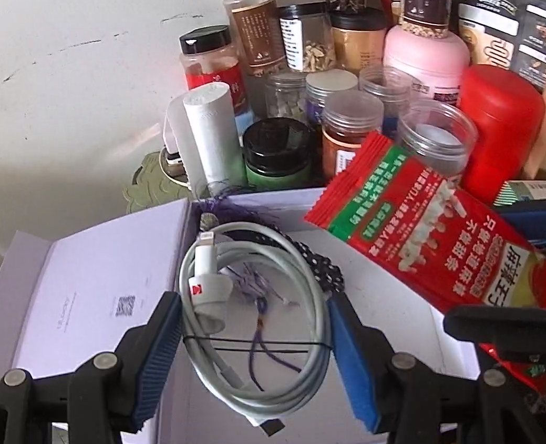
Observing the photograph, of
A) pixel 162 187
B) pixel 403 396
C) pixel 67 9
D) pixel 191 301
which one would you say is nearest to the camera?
pixel 403 396

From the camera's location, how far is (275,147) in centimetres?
37.2

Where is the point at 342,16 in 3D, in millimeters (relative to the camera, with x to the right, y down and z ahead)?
(99, -276, 367)

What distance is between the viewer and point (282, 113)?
0.459 m

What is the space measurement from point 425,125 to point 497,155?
4.22 inches

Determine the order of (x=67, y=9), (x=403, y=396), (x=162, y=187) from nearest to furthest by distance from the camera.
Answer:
(x=403, y=396) < (x=67, y=9) < (x=162, y=187)

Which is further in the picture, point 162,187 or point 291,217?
point 162,187

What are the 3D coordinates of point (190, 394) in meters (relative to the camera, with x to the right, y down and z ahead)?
(-0.078, 0.168, 0.275)

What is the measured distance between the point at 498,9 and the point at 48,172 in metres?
0.806

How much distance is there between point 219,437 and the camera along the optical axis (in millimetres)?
248

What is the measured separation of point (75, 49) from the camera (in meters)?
0.358

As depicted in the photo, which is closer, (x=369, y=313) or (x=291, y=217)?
(x=369, y=313)

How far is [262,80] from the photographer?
1.415 feet

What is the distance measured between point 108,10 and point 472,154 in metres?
0.517

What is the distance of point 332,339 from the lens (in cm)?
11.0

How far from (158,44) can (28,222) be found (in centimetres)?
49.0

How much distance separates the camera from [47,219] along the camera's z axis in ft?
1.901

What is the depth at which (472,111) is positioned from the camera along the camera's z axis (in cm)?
32.1

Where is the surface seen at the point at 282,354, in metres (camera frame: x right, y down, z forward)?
(0.011, 0.131, 0.302)

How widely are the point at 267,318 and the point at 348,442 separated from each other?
153 mm

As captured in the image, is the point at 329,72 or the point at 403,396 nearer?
the point at 403,396

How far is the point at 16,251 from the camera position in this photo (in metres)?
0.373

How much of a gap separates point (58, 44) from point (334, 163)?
432 millimetres
